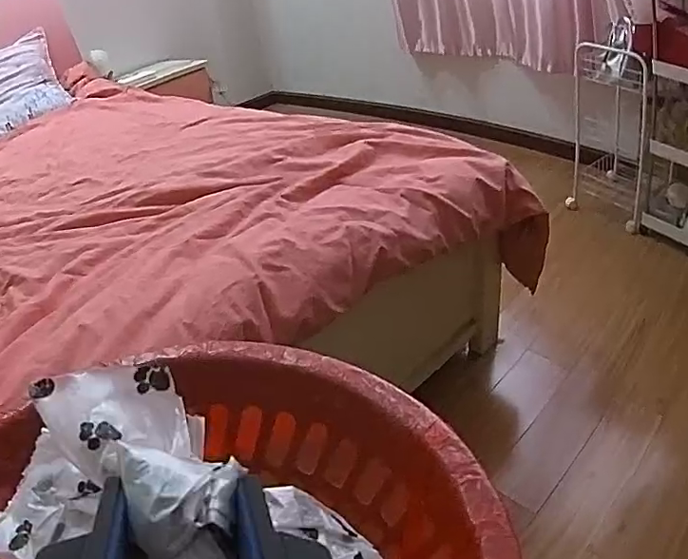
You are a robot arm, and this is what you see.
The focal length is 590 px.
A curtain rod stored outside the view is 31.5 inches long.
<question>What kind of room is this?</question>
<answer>It is a bedroom.</answer>
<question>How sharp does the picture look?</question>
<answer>Somewhat soft and grainy</answer>
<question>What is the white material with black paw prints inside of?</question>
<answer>It is inside the red plastic basket.</answer>
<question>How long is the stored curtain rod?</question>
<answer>31.5 inches</answer>
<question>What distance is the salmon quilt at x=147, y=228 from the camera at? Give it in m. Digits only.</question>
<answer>0.981</answer>
